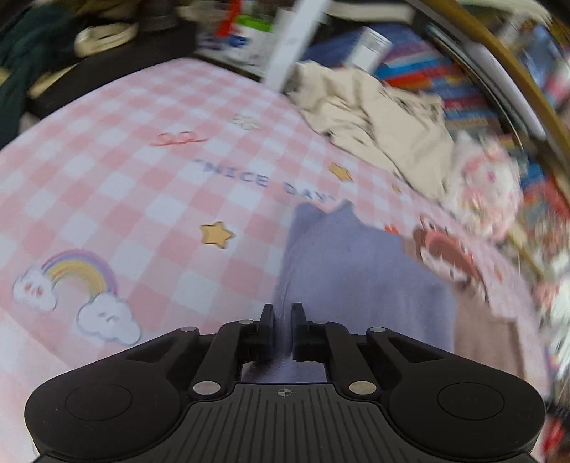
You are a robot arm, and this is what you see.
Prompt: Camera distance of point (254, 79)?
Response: That's 43.2 centimeters.

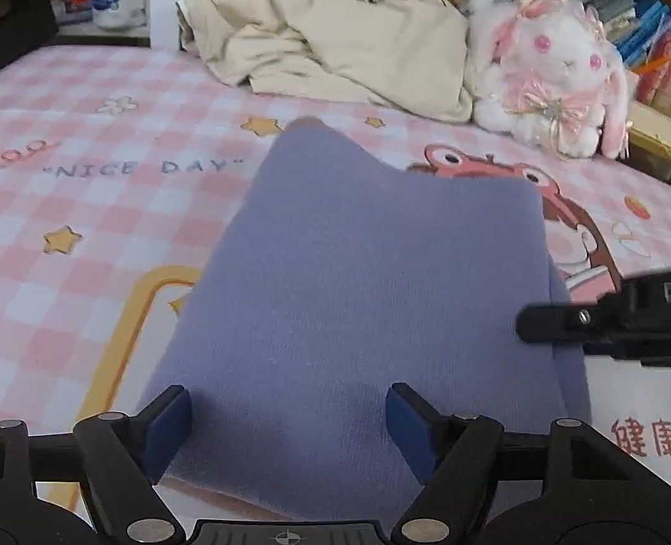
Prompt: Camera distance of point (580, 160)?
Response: That's 47.5 centimeters.

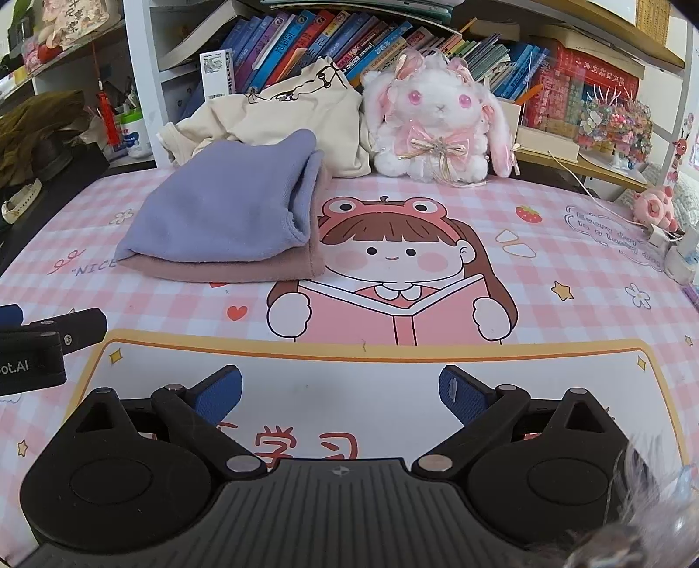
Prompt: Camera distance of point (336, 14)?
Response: That's 37.3 centimeters.

